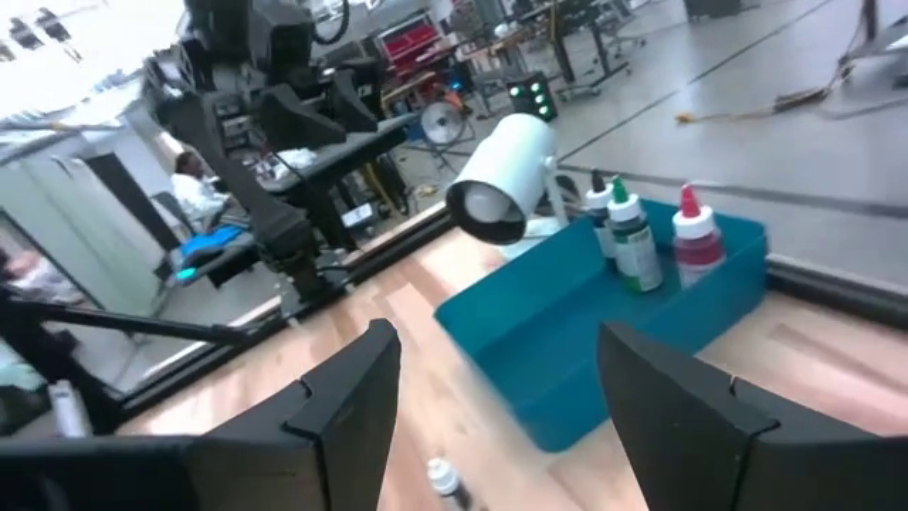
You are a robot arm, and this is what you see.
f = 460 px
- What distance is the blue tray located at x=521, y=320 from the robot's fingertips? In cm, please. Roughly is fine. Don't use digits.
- Forty centimetres
